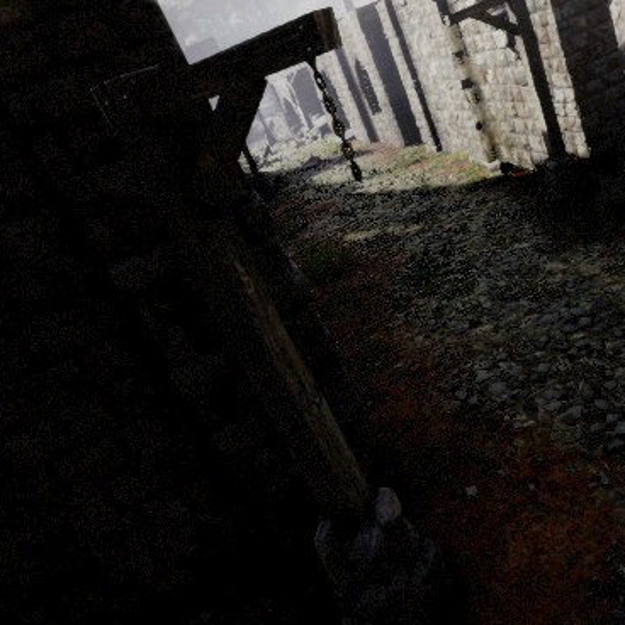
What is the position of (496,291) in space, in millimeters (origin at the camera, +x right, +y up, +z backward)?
(3270, 389, -9292)

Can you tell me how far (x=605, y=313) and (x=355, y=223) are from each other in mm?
9517

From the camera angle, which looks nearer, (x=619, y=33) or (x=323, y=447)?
(x=323, y=447)

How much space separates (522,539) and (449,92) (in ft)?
47.6

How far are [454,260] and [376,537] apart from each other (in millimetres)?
7564

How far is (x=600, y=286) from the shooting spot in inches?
319

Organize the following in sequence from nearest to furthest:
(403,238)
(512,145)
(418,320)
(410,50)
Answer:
(418,320) < (403,238) < (512,145) < (410,50)

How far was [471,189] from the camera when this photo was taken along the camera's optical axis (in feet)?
48.2

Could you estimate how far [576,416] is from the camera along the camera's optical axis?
610cm

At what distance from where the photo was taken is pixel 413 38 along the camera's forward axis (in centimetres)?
1774

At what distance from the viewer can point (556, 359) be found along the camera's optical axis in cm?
710

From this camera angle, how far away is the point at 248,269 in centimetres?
368

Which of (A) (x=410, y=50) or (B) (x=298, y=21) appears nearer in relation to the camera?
(B) (x=298, y=21)

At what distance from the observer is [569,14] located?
9577 millimetres

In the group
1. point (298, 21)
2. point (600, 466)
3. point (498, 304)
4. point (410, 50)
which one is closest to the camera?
point (298, 21)

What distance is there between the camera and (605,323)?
23.5 feet

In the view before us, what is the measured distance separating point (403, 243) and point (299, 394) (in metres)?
9.57

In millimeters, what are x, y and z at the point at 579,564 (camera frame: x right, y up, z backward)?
(2307, -2125, -4746)

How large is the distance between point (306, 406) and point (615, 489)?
10.8ft

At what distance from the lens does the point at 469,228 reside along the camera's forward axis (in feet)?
40.4

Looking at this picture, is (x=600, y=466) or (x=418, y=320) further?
(x=418, y=320)

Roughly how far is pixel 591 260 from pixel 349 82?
2158cm

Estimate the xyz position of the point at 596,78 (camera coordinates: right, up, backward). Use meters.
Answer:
(5.97, 4.88, -10.15)
